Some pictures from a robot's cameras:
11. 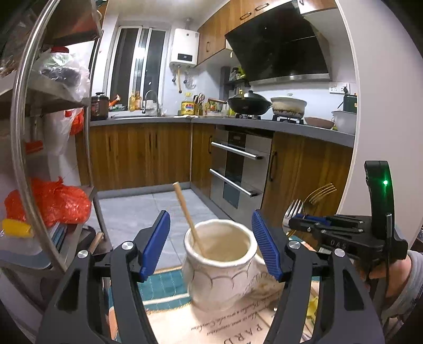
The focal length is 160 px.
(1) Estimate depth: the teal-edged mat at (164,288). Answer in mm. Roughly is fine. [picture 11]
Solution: 215 millimetres
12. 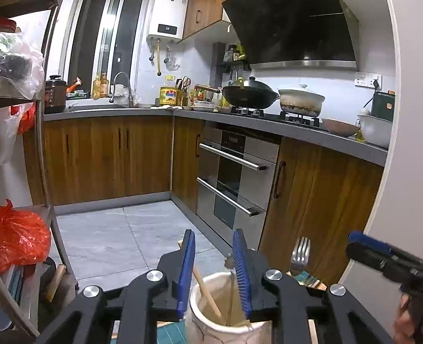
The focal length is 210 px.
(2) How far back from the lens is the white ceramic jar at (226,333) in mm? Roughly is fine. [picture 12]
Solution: 145 millimetres
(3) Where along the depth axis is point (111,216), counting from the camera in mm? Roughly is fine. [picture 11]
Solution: 1180 millimetres
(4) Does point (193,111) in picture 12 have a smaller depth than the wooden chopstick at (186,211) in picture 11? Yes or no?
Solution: no
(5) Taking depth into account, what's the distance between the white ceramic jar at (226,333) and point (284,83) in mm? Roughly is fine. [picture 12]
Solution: 1526 millimetres
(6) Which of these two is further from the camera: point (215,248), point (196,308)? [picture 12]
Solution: point (215,248)
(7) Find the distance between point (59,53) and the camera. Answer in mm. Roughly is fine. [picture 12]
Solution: 1227 millimetres
